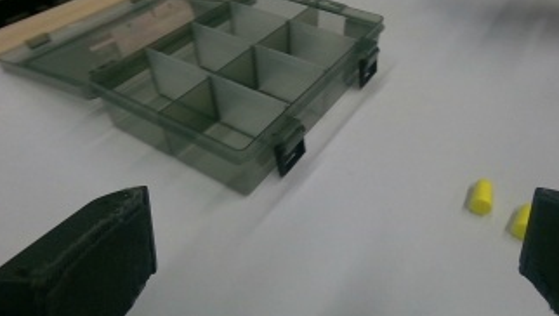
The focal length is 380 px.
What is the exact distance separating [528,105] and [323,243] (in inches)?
8.75

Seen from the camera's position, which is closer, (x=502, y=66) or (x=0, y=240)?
(x=0, y=240)

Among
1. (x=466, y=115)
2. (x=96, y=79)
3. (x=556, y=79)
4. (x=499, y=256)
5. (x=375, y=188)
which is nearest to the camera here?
(x=499, y=256)

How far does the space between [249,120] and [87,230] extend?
8.02 inches

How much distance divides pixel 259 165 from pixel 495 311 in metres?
0.154

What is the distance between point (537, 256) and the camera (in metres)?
0.079

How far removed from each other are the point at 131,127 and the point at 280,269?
0.499ft

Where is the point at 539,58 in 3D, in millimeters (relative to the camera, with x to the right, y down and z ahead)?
(252, -97, 353)

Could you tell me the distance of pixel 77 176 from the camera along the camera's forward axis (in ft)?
0.851

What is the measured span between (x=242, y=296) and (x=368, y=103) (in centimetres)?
18.6

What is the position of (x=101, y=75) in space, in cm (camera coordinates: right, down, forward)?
(-12.2, -5.6, 27.0)

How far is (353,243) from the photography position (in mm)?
218

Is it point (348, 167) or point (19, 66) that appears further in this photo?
point (19, 66)

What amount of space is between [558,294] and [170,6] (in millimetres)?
432

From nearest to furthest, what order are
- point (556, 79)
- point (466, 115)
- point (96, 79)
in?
point (96, 79), point (466, 115), point (556, 79)

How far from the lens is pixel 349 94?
0.317 m

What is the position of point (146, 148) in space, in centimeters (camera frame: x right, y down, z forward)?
(-9.4, -0.6, 27.6)

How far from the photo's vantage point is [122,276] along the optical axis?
0.237 ft

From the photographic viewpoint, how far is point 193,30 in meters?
0.321

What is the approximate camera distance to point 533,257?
0.079 meters

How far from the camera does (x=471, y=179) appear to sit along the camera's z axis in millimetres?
249

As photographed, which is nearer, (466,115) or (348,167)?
(348,167)

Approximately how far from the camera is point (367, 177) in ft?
0.830
